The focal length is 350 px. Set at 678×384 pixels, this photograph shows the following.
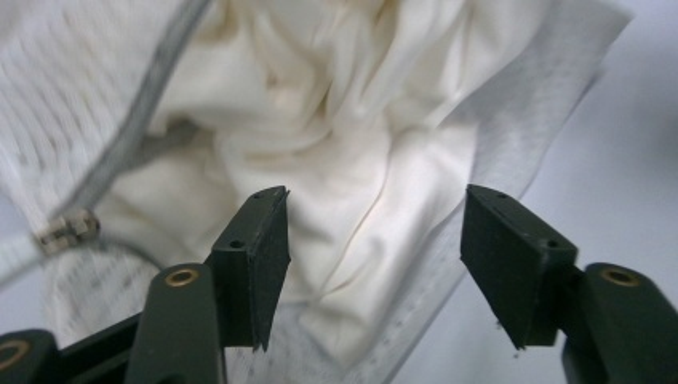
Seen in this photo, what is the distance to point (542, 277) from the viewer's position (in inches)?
2.62

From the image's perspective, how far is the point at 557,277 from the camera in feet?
0.219

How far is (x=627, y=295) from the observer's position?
0.058 metres

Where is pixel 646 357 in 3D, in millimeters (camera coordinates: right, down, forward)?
(42, 23, 48)

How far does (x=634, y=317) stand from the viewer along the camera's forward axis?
0.054 m

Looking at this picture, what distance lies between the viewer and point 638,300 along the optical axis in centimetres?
5.7

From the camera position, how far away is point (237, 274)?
0.224ft

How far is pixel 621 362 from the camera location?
0.160ft

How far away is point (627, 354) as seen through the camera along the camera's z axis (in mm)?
48

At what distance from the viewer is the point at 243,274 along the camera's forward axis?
0.068 m
